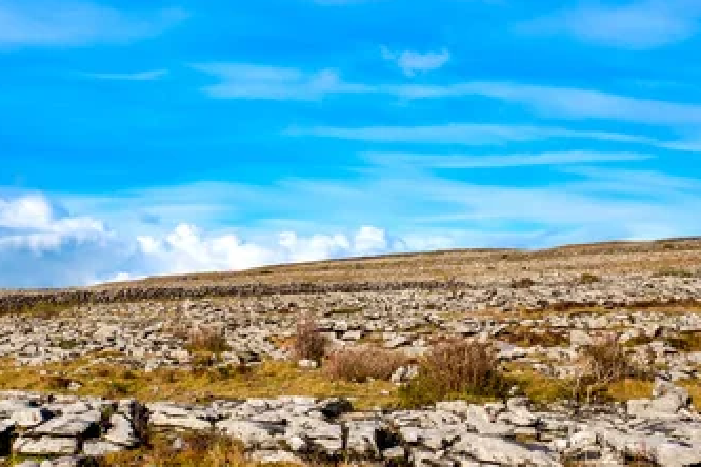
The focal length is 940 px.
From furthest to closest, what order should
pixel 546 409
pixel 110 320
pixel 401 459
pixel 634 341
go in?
1. pixel 110 320
2. pixel 634 341
3. pixel 546 409
4. pixel 401 459

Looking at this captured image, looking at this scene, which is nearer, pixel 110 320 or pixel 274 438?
pixel 274 438

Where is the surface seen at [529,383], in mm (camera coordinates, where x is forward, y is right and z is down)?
(21575, 4075, 3445)

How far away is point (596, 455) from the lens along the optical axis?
557 inches

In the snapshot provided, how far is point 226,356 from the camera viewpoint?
27190mm

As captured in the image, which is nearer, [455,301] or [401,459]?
[401,459]

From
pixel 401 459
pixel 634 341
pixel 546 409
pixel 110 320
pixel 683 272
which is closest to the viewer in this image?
pixel 401 459

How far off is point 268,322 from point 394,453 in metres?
24.5

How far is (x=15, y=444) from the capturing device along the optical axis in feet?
50.1

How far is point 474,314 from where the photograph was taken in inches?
1517

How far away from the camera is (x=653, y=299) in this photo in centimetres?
4048

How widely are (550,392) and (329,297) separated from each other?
3664cm

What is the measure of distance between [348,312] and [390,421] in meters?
26.5

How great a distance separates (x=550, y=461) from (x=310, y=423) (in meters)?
4.20

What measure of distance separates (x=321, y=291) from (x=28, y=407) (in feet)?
159

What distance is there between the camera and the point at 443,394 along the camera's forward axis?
19.7m

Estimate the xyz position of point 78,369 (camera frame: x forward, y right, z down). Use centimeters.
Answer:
(2593, -763, 382)

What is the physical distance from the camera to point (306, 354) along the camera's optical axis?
88.6 feet

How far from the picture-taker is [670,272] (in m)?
65.0

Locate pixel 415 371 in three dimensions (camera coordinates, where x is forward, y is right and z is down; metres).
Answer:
(22.86, 1.58, 3.36)

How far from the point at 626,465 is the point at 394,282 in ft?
185

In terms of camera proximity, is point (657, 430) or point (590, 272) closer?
point (657, 430)

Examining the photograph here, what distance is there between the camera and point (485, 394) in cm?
2006
